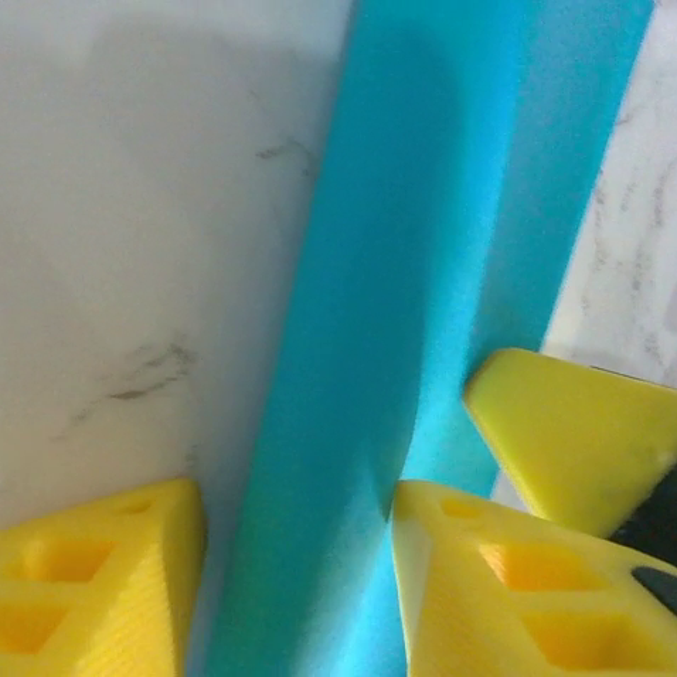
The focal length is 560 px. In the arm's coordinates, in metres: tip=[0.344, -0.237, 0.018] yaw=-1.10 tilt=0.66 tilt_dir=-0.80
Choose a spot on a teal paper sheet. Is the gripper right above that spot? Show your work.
Teal paper sheet: at (479, 104)
Spot straight below the gripper: (295, 507)
Offset right in the picture ≈ 0.035 m
Offset up in the picture ≈ 0.065 m
Picture right, in the arm's axes = (cos(yaw), sin(yaw)) = (cos(-1.10), sin(-1.10)) = (0.454, -0.891)
Picture up, in the arm's axes = (-sin(yaw), cos(yaw)) = (0.891, 0.454)
Move = offset right × picture right + offset up × picture up = 0.035 × (0.454, -0.891) + 0.065 × (0.891, 0.454) = (0.074, -0.002) m
Target = tip + move = (0.344, -0.237) + (0.074, -0.002) = (0.418, -0.239) m
Length of the move = √(0.074² + (-0.002)²) = 0.074 m
Lined up (within 0.02 m)? 0.074 ≥ 0.02, so no
